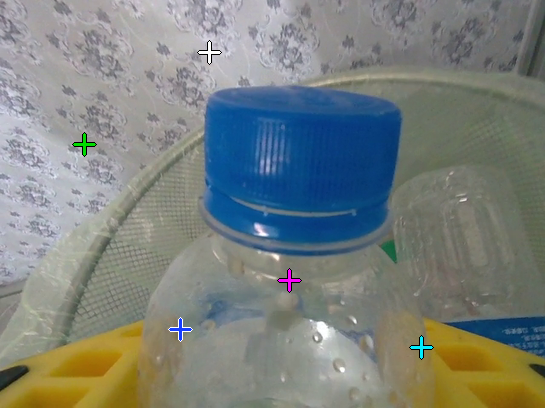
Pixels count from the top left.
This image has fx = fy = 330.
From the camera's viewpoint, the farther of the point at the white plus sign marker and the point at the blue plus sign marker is the point at the white plus sign marker.
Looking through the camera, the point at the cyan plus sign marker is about 68 mm away.
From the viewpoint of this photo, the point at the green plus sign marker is 408 mm away.
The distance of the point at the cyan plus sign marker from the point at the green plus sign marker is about 443 mm.
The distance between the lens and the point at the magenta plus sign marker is 75 mm.
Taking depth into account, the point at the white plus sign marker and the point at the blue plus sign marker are 320 mm apart.
